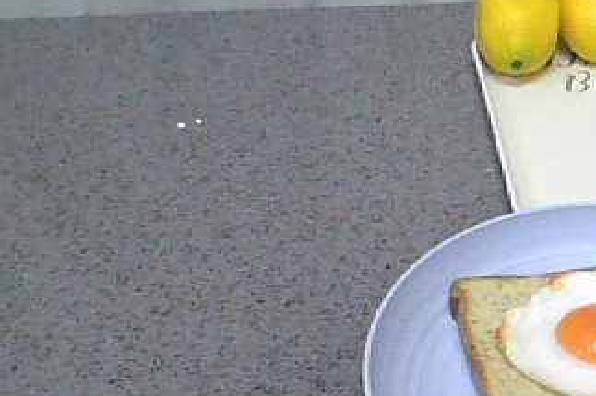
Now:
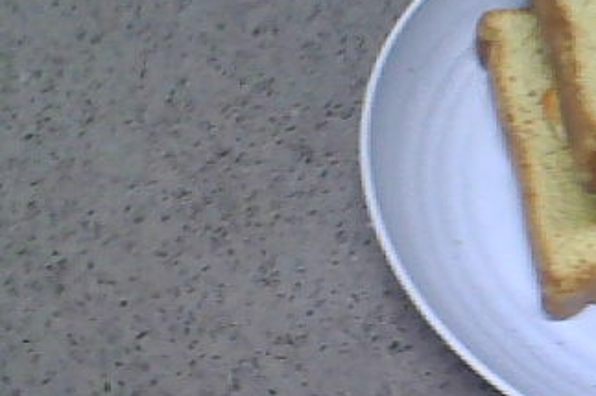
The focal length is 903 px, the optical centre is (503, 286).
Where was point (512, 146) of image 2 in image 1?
[472, 368]
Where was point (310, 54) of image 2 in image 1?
[325, 317]
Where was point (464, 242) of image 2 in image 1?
out of view
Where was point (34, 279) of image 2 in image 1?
out of view
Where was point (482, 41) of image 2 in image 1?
[454, 299]
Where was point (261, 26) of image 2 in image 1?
[290, 300]
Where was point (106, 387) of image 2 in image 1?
out of view
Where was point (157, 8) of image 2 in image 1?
[213, 291]
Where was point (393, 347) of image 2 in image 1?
out of view
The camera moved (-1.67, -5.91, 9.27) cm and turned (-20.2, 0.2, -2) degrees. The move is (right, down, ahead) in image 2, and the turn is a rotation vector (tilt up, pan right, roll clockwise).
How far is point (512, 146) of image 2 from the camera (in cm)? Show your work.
Match in image 1: (472, 368)
Lens distortion: small
With the camera's turn undone = (472, 368) rotated by (20.2, -0.2, 2) degrees = (471, 43)
Shift in y = 43 - 146 = -103 px
Pixels from centre = 43 - 286 = -243 px
Depth = (focal length * move down - pixels from centre * move ahead) / shift = (903 * (-5.91) - (-243) * 9.27) / (-103) = (-5336.73 - (-2252.61)) / (-103) = -3084.12 / (-103) = 29.9 cm
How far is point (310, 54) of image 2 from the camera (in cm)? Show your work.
Match in image 1: (325, 317)
Lens distortion: small
With the camera's turn undone = (325, 317) rotated by (20.2, -0.2, 2) degrees = (317, -18)
Shift in y = -18 - 54 = -72 px
Pixels from centre = -18 - 286 = -304 px
Depth = (focal length * move down - pixels from centre * move ahead) / shift = (903 * (-5.91) - (-304) * 9.27) / (-72) = (-5336.73 - (-2818.08)) / (-72) = -2518.65 / (-72) = 35.0 cm
